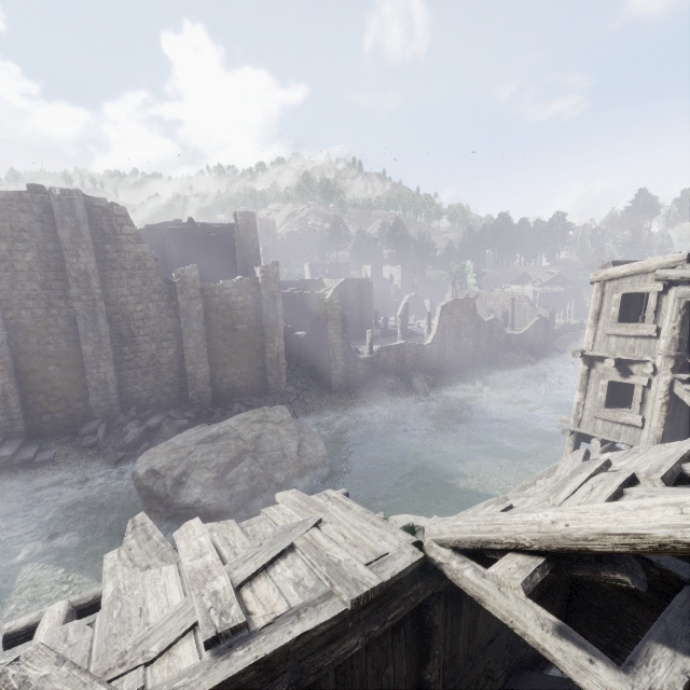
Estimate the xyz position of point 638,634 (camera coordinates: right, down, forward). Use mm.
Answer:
(6214, 6123, 7297)

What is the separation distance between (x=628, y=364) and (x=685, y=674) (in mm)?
9827

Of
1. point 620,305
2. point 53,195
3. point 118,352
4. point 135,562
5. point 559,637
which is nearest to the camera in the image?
point 559,637

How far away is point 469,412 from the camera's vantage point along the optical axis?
985 inches

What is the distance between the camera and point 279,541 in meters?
5.36

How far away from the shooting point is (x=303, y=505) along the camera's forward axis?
6730mm

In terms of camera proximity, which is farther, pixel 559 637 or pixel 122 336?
pixel 122 336

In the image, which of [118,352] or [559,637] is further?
[118,352]

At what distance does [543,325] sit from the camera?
40.9 m

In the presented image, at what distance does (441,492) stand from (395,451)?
4305mm

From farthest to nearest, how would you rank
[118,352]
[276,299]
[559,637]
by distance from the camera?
[276,299] > [118,352] > [559,637]

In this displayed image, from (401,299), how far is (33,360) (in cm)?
5347

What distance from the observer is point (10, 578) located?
11.5m

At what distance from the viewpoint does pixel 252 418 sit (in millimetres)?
16969

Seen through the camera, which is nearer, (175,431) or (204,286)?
(175,431)

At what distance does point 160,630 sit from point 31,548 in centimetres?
1308

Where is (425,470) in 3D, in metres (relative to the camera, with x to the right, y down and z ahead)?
(4.27, 6.68, 18.36)

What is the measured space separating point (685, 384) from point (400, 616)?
10.4 meters

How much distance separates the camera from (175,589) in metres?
4.70

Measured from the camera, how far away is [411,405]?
1038 inches

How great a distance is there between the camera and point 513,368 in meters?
35.5

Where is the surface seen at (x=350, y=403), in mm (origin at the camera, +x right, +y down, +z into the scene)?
(444, 4404, 25859)

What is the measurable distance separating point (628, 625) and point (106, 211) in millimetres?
25646
